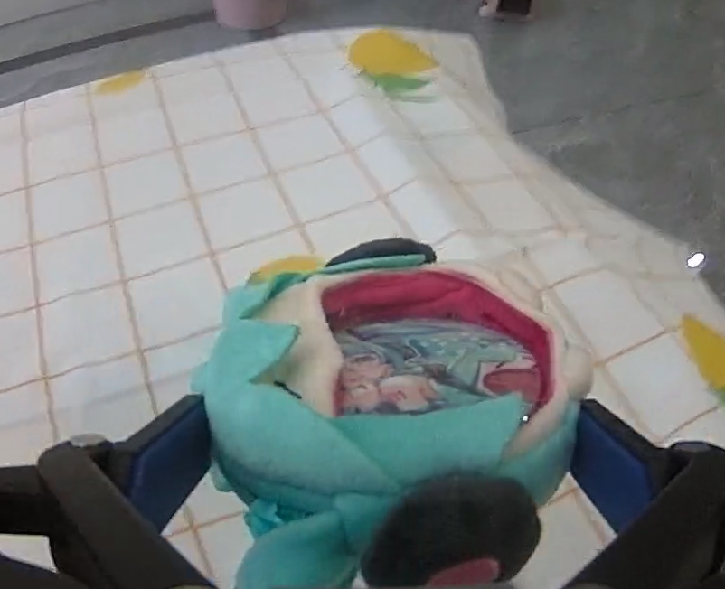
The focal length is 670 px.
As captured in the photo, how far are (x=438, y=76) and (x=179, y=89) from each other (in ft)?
0.602

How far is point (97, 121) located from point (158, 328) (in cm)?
17.7

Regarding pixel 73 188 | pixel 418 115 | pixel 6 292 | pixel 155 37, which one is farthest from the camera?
pixel 155 37

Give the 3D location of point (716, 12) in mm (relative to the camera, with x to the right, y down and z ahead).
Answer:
(938, -738, 1505)

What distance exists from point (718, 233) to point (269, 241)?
86.2cm

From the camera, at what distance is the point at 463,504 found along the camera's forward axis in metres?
0.102

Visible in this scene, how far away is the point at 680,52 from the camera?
52.53 inches

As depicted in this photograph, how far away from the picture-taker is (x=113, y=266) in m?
0.337

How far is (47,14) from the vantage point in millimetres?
1359

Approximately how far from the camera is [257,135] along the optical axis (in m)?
0.406

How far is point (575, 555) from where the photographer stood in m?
0.244

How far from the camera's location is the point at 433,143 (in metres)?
0.408

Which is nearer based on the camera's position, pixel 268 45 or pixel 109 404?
pixel 109 404

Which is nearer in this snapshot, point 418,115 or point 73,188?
point 73,188

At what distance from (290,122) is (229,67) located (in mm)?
81

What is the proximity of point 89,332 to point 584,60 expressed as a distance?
48.49 inches

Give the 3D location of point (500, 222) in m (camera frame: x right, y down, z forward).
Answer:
(0.075, -0.039, 0.362)

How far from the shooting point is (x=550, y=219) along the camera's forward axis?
371 mm

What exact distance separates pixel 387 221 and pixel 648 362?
0.497ft

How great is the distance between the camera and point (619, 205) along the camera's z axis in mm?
993

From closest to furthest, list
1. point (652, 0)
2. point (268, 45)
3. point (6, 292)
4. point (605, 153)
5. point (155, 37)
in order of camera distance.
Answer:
point (6, 292), point (268, 45), point (605, 153), point (155, 37), point (652, 0)

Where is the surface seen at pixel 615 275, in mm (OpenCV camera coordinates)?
(132, -9, 337)

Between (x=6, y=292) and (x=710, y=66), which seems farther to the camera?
(x=710, y=66)
